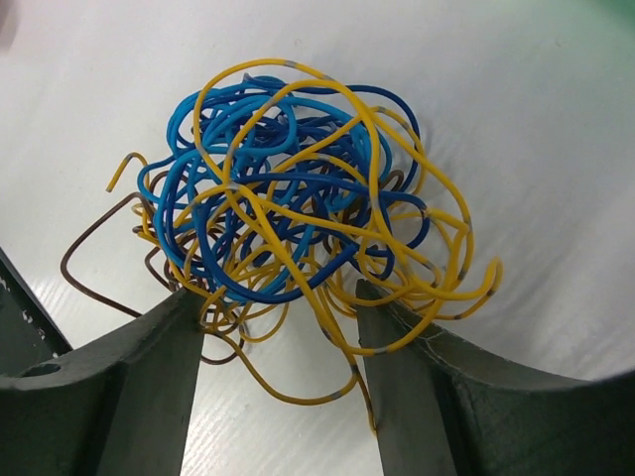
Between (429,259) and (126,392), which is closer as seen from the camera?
(126,392)

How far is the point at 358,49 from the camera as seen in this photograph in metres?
0.158

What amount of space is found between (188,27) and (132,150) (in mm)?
62

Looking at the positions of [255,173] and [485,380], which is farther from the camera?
[255,173]

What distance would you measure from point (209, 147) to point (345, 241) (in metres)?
0.045

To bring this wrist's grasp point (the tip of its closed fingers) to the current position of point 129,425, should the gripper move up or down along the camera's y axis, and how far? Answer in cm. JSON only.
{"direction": "down", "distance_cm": 1.7}

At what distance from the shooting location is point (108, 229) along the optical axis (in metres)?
0.205

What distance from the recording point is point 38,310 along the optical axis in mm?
228

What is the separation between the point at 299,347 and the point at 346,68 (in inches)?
4.18

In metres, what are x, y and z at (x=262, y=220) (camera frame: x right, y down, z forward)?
(-0.013, -0.004, 0.100)

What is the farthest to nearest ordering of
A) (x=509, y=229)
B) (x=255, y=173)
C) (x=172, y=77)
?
(x=172, y=77), (x=509, y=229), (x=255, y=173)

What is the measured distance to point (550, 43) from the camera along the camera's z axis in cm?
13.5

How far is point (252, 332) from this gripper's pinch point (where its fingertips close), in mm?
34

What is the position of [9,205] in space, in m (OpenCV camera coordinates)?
(-0.181, -0.019, 0.236)

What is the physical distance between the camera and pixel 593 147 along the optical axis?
13.0cm

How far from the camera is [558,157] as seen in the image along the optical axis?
0.134 metres

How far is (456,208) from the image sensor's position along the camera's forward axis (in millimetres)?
144

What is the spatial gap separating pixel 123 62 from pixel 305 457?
0.197 metres

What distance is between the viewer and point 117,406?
0.069 meters

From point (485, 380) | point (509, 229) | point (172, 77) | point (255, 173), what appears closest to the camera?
point (485, 380)

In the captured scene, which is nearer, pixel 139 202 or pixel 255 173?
pixel 255 173

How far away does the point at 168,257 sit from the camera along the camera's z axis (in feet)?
0.368

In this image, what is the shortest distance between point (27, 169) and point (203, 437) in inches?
7.00

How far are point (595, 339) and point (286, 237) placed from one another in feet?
0.311

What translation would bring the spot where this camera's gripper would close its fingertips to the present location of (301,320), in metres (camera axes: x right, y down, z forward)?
(0.007, 0.015, 0.016)

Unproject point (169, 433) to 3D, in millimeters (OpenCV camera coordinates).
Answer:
(-36, 47, 100)

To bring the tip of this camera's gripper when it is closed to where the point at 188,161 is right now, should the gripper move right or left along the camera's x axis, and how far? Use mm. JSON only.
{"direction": "left", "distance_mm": 21}
